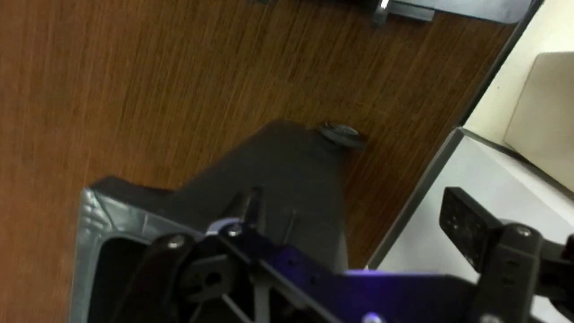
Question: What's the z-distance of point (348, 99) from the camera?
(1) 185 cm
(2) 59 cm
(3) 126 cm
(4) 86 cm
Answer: 3

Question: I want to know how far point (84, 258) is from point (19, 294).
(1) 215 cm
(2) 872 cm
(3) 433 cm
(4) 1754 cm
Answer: 1

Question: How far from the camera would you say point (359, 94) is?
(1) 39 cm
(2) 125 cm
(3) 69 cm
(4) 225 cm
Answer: 2

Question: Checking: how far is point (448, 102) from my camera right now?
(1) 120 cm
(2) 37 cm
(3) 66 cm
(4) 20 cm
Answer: 1

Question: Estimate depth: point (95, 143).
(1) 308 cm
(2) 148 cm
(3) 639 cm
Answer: 2

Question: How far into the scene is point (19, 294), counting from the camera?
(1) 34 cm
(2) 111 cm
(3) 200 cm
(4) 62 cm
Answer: 3

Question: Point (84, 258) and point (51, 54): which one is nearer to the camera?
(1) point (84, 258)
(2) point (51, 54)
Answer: 1

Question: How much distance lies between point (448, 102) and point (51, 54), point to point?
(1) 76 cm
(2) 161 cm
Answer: 2

